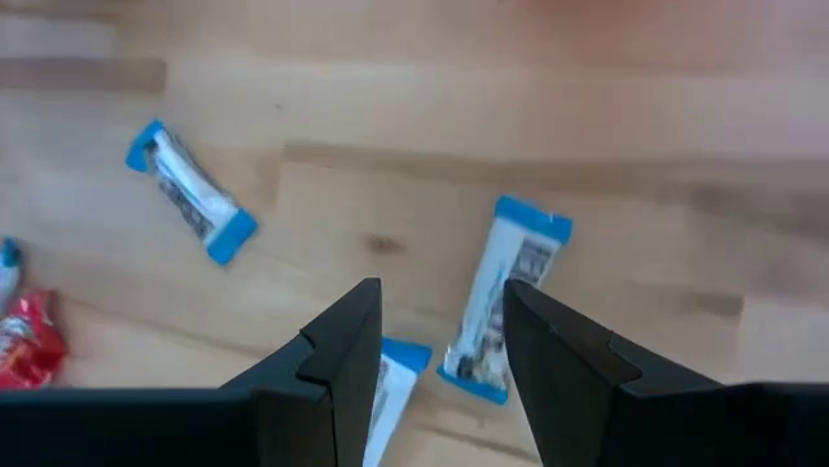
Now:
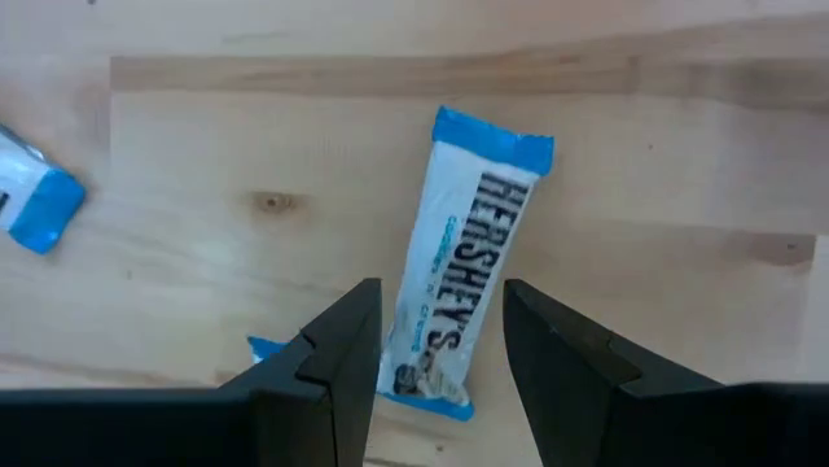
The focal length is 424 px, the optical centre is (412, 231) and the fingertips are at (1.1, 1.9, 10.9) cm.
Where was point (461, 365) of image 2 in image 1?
[502, 362]
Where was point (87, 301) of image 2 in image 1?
[245, 300]
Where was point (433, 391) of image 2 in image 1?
[483, 377]
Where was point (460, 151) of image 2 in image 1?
[512, 223]
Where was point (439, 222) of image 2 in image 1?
[495, 266]
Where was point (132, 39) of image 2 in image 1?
[301, 132]
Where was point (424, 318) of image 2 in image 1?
[481, 326]
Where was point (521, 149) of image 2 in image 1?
[551, 225]
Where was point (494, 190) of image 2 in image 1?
[530, 249]
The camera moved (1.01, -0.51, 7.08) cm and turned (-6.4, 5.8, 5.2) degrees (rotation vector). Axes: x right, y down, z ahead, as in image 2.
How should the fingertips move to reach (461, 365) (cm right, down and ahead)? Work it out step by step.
Match in image 1: (502, 362)
Lens distortion: small
Without the rotation = (502, 362) rotated by (6.4, -5.8, -5.2) degrees = (465, 304)
Disparity in y = 304 - 365 = -61 px
Pixels from centre = 304 - 231 = 73 px
Depth = (focal length * move down - pixels from centre * move ahead) / disparity = (424 * (-0.51) - 73 * 7.08) / (-61) = (-216.24 - 516.84) / (-61) = -733.08 / (-61) = 12.0 cm
Right of the camera = (x - centre x) * depth / focal length = (461 - 412) * 12.0 / 424 = 1.4 cm
Down from the camera = (y - centre y) * depth / focal length = (365 - 231) * 12.0 / 424 = 3.8 cm
Offset = (right, down, depth) - fingertips = (1.4, 3.8, 12.0) - (1.1, 1.9, 10.9) = (0.3, 1.9, 1.1) cm
If I closed now, would that point be between the fingertips? no
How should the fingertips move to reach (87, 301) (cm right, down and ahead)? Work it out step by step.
Match in image 1: (245, 300)
Lens distortion: small
Without the rotation = (245, 300) rotated by (6.4, -5.8, -5.2) degrees = (201, 271)
Disparity in x = 201 - 87 = 114 px
Pixels from centre = 201 - 412 = -211 px
Depth = (focal length * move right - pixels from centre * move ahead) / disparity = (424 * 1.01 - (-211) * 7.08) / 114 = (428.24 - (-1493.88)) / 114 = 1922.12 / 114 = 16.9 cm
Right of the camera ≈ -13.2 cm
Down from the camera ≈ 2.8 cm
Offset = (right, down, depth) - fingertips = (-13.2, 2.8, 16.9) - (1.1, 1.9, 10.9) = (-14.3, 0.9, 6.0) cm
If I closed now, would that point be between the fingertips? no
